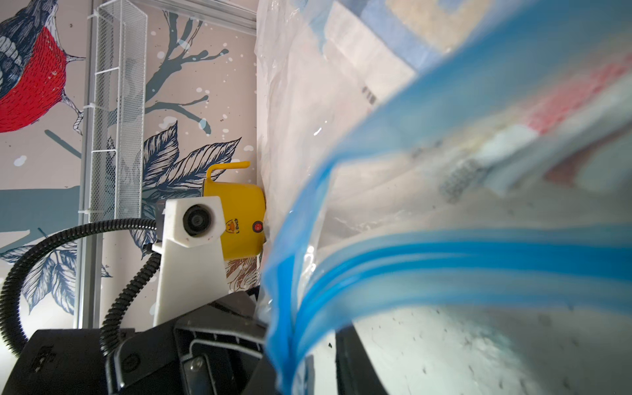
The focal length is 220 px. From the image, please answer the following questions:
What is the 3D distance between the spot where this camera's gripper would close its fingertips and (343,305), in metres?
0.07

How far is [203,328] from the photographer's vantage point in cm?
12.0

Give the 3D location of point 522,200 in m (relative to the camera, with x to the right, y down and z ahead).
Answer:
(0.068, 0.002, 0.072)

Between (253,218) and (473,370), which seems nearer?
(473,370)

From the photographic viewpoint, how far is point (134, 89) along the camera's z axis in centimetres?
50.0

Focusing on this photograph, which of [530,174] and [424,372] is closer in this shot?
[530,174]

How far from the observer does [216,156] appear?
62.9 cm

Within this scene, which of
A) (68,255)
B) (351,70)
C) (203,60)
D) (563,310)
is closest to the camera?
(563,310)

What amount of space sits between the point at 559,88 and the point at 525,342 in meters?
0.08

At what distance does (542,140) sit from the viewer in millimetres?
65

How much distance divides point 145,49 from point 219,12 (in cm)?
22.7

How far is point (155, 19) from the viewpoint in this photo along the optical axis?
57.7cm

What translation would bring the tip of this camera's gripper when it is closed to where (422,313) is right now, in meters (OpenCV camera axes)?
(0.055, 0.006, 0.018)

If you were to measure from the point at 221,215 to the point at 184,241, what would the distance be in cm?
2.9

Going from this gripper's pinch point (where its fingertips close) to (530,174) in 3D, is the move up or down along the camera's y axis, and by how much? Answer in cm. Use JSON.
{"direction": "up", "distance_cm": 5.7}

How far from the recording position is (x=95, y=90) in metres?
0.48

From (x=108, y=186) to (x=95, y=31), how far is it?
0.31 metres

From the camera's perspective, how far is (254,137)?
0.67 metres

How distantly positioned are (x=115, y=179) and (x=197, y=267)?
510mm

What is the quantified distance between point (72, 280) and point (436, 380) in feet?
2.40

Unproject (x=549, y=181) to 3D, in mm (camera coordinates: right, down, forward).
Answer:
(70, -4, 66)

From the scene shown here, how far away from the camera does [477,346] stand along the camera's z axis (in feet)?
0.30

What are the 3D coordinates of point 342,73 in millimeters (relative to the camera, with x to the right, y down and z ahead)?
(21, -82, 161)

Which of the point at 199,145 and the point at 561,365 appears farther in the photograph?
the point at 199,145

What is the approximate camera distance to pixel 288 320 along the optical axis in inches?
3.41

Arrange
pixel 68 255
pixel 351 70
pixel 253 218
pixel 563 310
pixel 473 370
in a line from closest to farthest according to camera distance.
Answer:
pixel 563 310
pixel 473 370
pixel 351 70
pixel 253 218
pixel 68 255

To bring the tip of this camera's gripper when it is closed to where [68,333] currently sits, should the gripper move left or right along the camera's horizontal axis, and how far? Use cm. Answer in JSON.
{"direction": "left", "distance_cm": 17.8}
